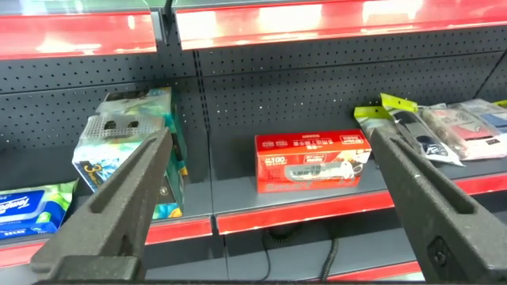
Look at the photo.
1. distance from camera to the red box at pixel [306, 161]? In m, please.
0.540
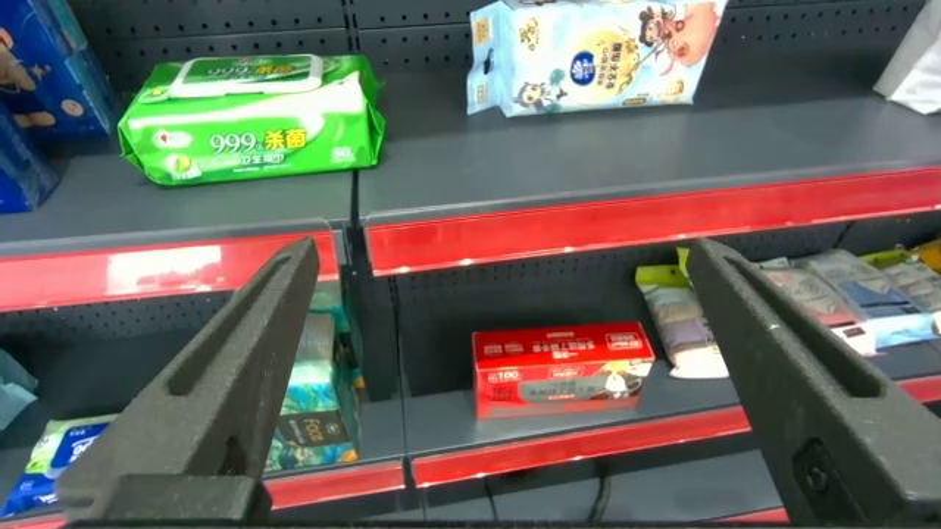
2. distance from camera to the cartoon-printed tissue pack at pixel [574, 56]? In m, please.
0.459
